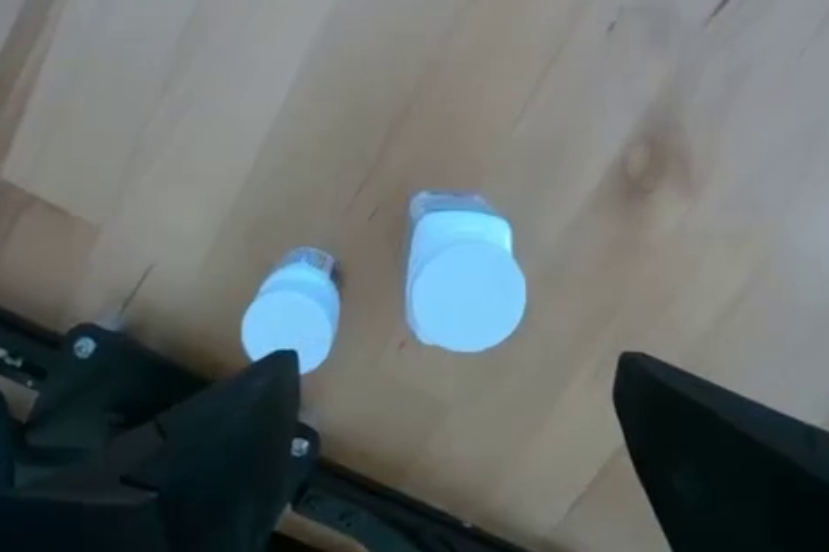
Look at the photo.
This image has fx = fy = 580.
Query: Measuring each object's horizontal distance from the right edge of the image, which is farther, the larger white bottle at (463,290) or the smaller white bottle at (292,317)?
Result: The smaller white bottle
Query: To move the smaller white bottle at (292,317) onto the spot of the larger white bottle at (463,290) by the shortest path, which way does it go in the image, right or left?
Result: Right
